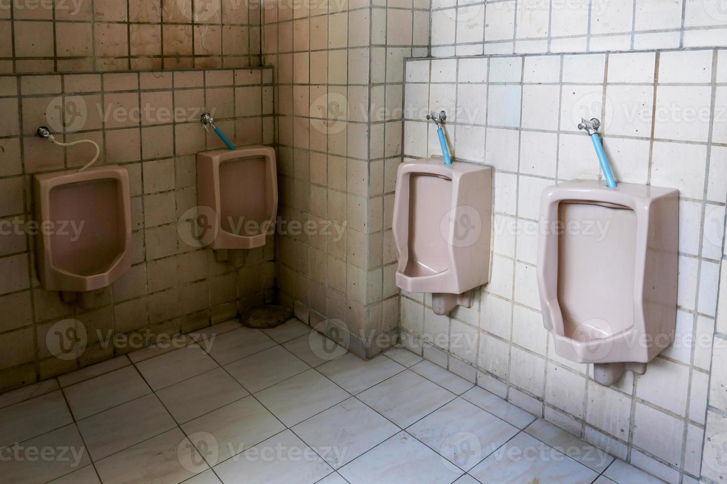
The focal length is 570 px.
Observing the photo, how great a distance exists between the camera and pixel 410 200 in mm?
2414

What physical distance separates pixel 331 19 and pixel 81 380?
1904mm

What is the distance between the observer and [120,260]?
2434mm

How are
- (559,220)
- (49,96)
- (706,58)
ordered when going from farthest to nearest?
(49,96) → (559,220) → (706,58)

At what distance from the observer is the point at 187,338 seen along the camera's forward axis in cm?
285

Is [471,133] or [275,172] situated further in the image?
[275,172]

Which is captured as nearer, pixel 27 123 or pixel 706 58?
pixel 706 58

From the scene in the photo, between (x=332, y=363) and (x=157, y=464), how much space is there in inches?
35.3

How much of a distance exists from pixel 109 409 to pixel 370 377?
3.49 feet

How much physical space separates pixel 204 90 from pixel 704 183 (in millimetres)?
2101

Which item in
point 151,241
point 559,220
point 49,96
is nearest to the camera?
point 559,220

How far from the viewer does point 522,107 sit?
2090 millimetres

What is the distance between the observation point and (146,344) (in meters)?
2.74

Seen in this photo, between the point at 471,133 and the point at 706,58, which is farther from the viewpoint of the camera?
the point at 471,133

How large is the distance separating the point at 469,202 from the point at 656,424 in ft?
3.23

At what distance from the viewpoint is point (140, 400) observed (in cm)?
232

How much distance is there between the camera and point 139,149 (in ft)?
8.38

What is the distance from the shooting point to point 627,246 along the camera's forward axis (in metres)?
1.80

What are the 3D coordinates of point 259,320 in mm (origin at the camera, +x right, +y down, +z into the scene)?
(-544, 412, 2996)

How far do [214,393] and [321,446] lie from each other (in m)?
0.58

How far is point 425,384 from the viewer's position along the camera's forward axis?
96.0 inches

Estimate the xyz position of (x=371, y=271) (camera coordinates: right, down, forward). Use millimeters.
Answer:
(35, 135, 2594)

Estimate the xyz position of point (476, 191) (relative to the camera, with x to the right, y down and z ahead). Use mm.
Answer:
(434, -193, 2201)
